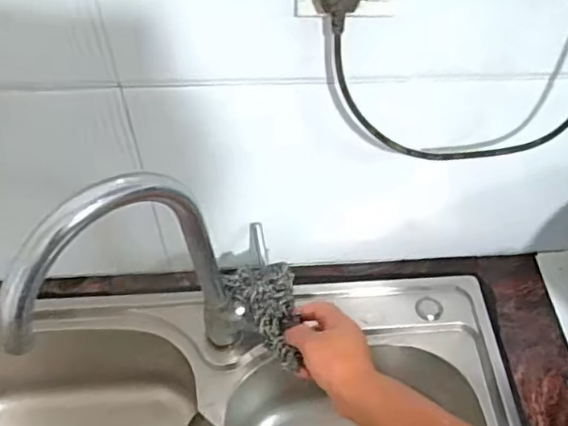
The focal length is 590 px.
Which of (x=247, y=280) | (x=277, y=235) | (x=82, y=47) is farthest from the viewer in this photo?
(x=277, y=235)

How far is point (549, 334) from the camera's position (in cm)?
70.8

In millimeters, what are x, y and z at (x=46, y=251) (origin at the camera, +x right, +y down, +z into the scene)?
(-168, 29, 431)

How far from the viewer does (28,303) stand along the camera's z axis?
0.437 m

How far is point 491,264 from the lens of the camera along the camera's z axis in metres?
0.780

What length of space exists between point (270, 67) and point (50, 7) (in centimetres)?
18.6

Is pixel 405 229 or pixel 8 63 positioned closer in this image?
pixel 8 63

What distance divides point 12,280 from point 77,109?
20.2cm

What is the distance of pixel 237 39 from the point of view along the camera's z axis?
0.540m

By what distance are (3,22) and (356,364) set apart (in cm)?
40.8

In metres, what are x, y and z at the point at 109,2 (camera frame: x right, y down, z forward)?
(-0.138, -0.166, 0.495)

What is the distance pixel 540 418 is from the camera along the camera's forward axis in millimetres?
644

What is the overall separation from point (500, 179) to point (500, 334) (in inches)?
7.79

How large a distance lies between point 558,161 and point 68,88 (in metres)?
0.552

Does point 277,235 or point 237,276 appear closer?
point 237,276

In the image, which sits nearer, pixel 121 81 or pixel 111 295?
pixel 121 81

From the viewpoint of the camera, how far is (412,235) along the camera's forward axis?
2.543ft

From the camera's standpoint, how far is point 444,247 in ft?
2.565

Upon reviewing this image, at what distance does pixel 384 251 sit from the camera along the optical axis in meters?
0.785

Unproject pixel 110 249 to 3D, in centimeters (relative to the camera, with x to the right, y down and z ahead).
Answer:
(-20.9, 4.7, 73.3)

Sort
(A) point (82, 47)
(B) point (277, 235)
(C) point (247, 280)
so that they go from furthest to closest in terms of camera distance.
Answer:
(B) point (277, 235)
(C) point (247, 280)
(A) point (82, 47)

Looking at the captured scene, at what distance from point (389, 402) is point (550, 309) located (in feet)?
1.227

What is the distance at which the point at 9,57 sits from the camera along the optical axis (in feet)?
1.730
